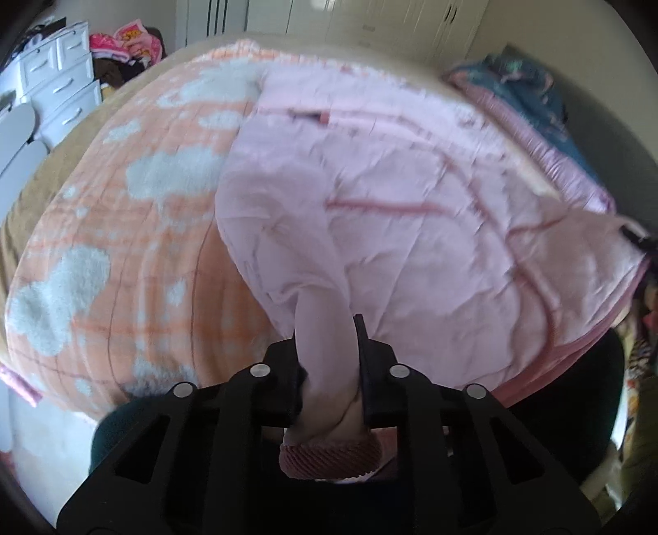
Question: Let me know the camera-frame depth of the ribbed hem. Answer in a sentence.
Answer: Seen from the camera, the ribbed hem lies at a depth of 6.4 cm.

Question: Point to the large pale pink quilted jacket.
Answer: (411,231)

